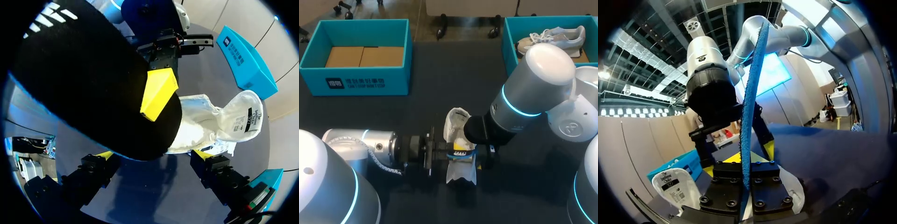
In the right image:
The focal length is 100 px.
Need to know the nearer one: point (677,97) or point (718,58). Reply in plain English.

Point (718,58) is nearer.

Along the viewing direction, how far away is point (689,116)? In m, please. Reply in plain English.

It's roughly 2.47 m from the lens.

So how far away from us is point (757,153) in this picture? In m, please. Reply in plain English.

I'd say 0.46 m.

